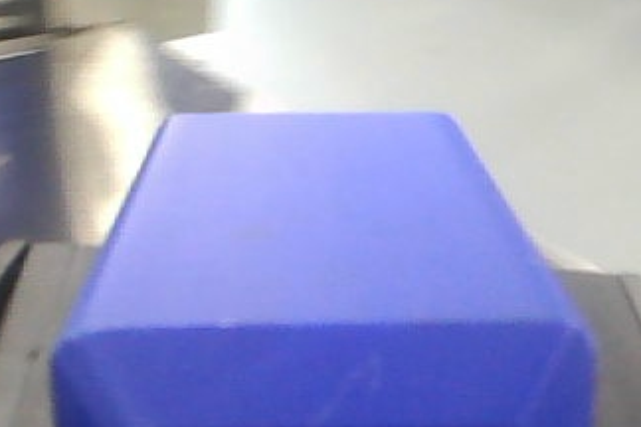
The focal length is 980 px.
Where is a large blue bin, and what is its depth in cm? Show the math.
Position in the image: (321, 366)
Edges: (54, 374), (592, 374)
Span in pixels = 592 - 54 = 538 px
True span ~ 4.1 cm
Depth = focal length * true span / span in pixels = 980 * 4.1 / 538 = 7.5 cm
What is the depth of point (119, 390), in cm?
7.4
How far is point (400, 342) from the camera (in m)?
0.08
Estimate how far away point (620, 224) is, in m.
2.06
